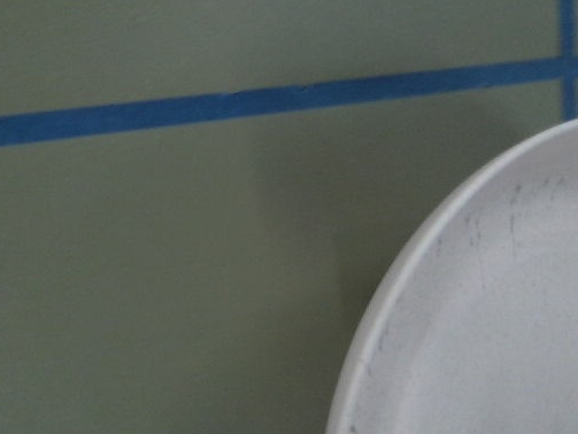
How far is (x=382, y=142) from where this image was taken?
22.2 cm

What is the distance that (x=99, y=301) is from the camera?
0.191 m

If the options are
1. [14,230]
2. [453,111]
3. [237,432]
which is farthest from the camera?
[453,111]

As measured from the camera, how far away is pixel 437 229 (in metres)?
0.150

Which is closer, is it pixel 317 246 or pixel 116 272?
pixel 116 272

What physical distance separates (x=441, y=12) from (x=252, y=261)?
0.433 ft

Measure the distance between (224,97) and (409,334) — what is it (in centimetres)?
10.9

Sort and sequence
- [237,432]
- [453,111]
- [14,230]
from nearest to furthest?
[14,230], [237,432], [453,111]

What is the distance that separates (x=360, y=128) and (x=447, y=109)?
4.2cm

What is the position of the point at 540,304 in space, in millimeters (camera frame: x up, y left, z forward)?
(-34, -96, 204)

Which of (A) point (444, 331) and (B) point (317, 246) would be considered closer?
(A) point (444, 331)

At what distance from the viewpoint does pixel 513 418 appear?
19.6 centimetres

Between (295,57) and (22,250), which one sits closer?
(22,250)

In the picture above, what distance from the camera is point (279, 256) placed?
21.0 centimetres

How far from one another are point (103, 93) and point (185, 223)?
0.054 meters

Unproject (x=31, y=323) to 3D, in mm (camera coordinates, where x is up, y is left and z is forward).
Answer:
(-37, 89, 185)

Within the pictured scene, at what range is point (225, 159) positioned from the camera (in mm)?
202

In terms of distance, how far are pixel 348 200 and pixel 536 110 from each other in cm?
10.2

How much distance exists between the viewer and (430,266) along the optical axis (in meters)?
0.178

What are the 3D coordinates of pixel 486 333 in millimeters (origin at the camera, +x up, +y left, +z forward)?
(-42, -72, 194)

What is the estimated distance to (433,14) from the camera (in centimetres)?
22.6

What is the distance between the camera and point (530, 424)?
0.199 m

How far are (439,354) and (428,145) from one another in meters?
0.090
